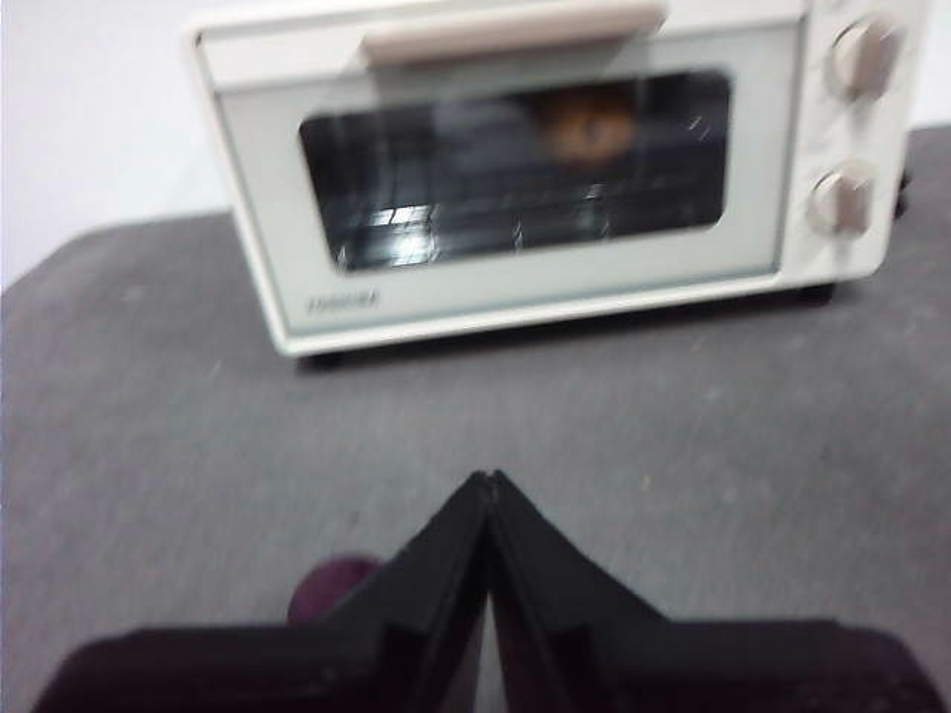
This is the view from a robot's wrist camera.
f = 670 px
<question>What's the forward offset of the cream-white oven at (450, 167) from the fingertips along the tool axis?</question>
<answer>263mm</answer>
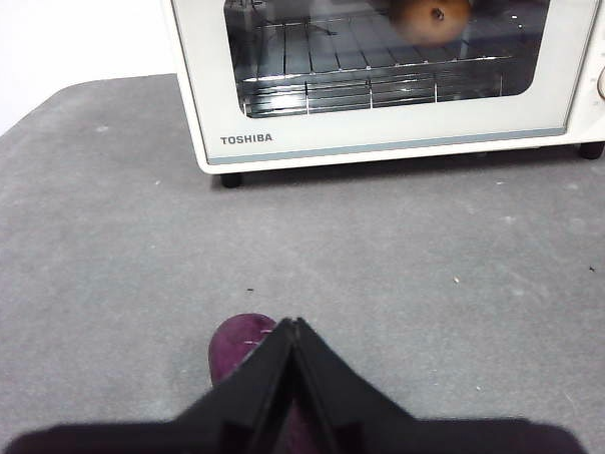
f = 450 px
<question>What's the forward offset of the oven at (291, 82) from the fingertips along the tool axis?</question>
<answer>259mm</answer>
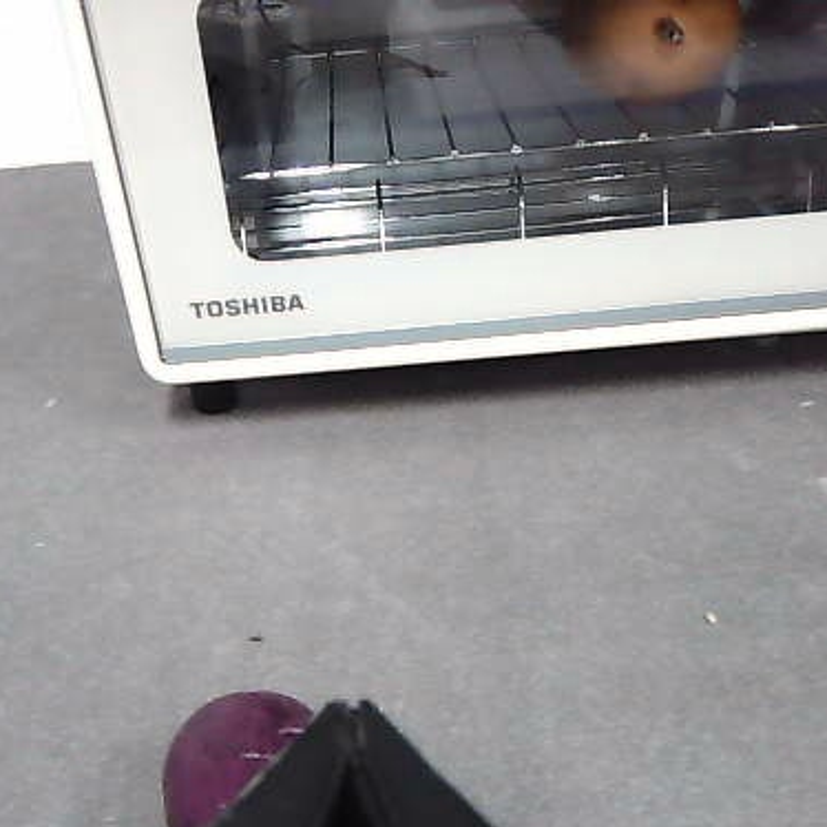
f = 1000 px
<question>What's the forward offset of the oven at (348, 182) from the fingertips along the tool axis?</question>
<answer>259mm</answer>
